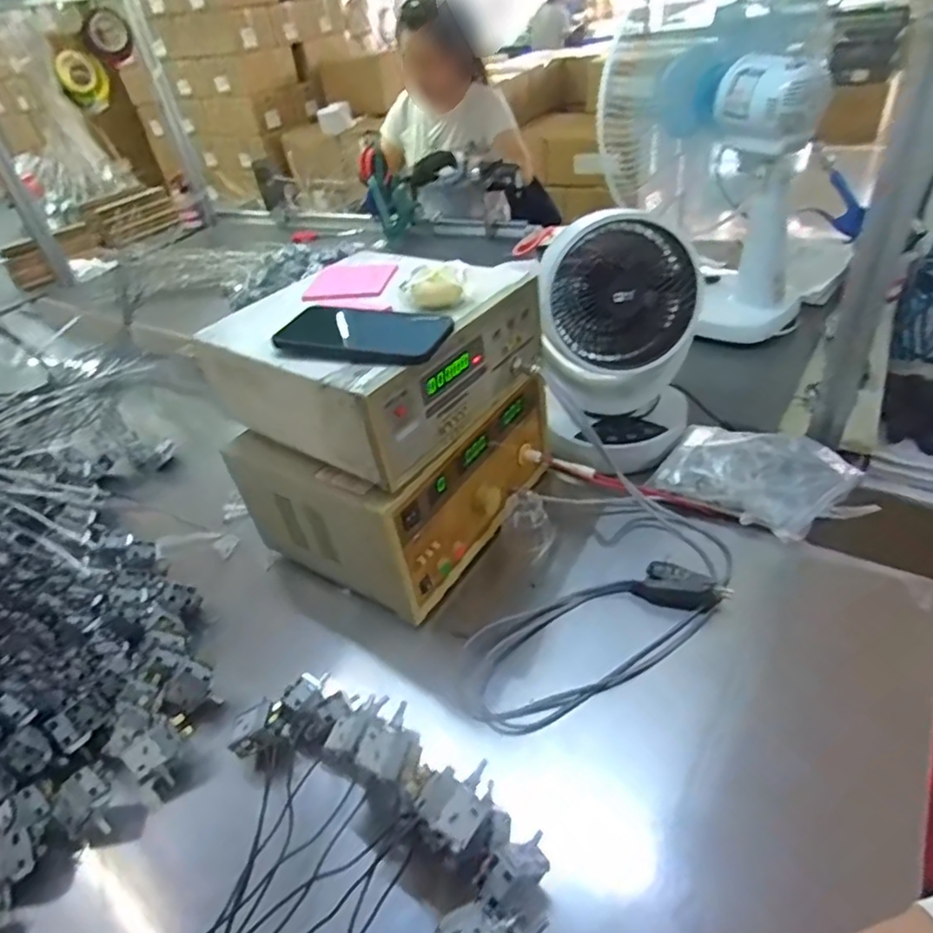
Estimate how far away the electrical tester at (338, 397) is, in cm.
67.8
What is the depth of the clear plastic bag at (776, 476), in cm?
74.4
